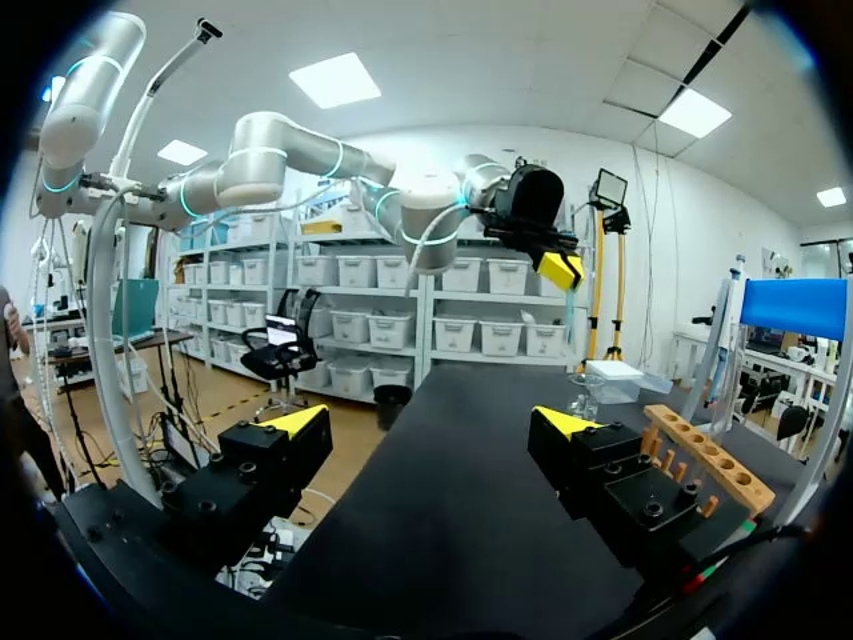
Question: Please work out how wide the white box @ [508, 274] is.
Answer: Just about 25 centimetres.

